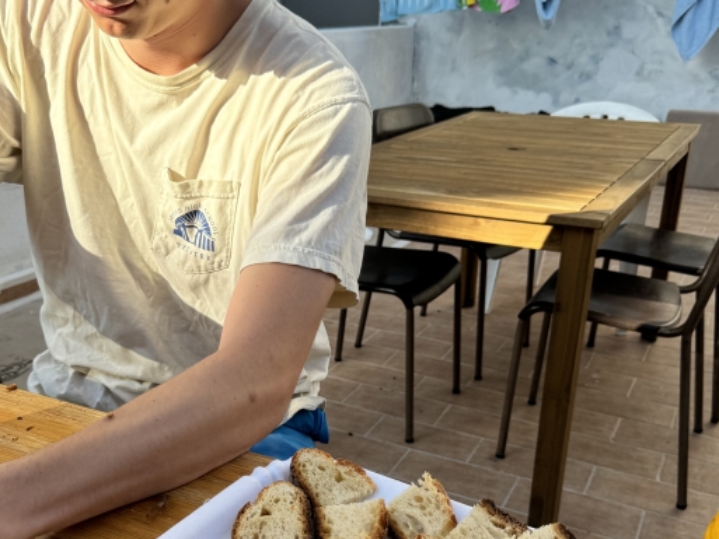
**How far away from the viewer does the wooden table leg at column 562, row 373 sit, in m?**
1.99 metres, roughly.

